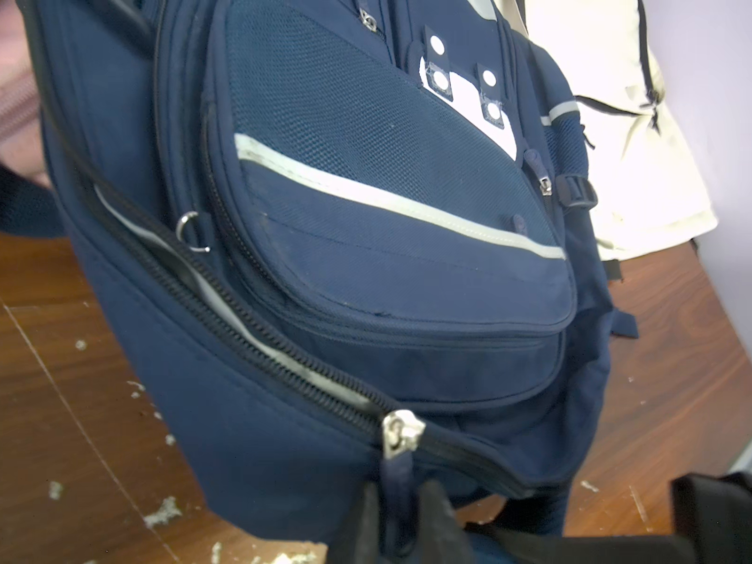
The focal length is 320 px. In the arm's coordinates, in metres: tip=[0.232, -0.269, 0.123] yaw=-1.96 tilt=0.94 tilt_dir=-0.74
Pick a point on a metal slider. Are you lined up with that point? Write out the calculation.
Metal slider: at (401, 431)
Going straight down, the gripper lands at: (392, 468)
Error right in the image ≈ -0.003 m
Error up in the image ≈ 0.010 m
Image right, in the arm's axes = (cos(yaw), sin(yaw)) = (cos(-1.96), sin(-1.96)) = (-0.379, -0.925)
Image up, in the arm's axes = (-sin(yaw), cos(yaw)) = (0.925, -0.379)
Move = error right × image right + error up × image up = -0.003 × (-0.379, -0.925) + 0.010 × (0.925, -0.379) = (0.010, -0.001) m
New position = tip + move = (0.232, -0.269) + (0.010, -0.001) = (0.242, -0.270) m
Distance to move = √(0.010² + (-0.001)²) = 0.010 m
Lined up (within 0.02 m)? 0.010 < 0.02, so yes
